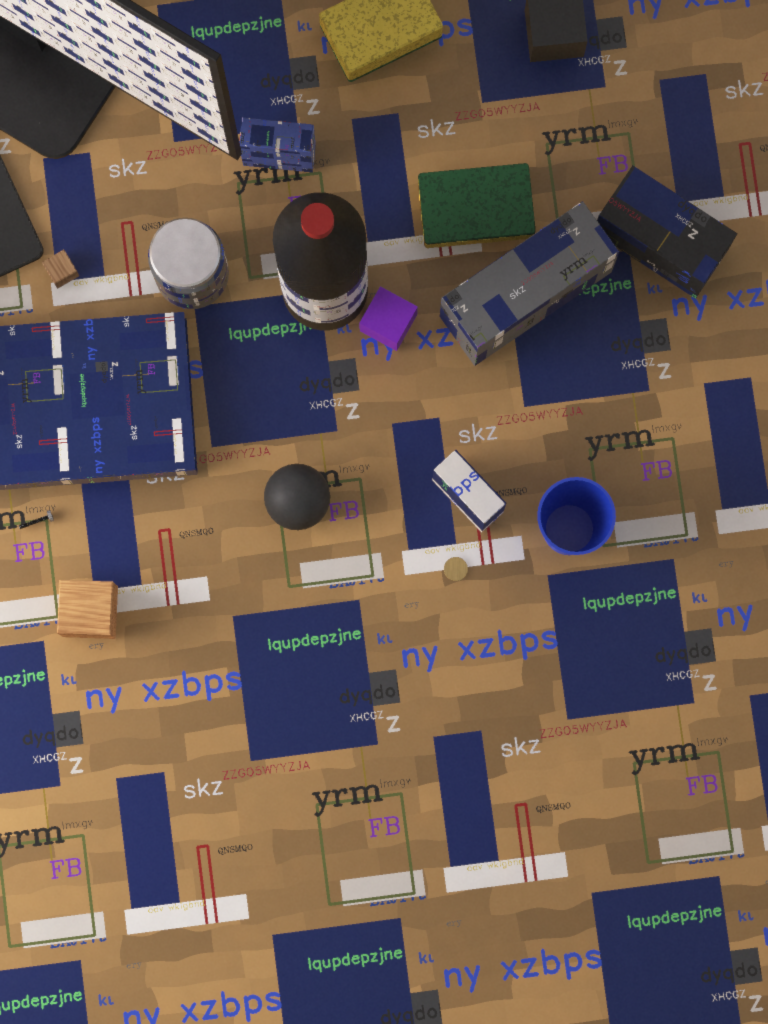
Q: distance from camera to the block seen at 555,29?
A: About 2.79 meters
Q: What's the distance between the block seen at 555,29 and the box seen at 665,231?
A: About 0.24 meters
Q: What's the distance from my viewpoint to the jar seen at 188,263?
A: About 2.71 meters
